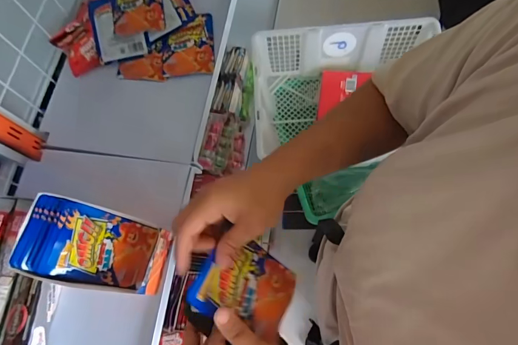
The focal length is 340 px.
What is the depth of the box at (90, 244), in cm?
46.5
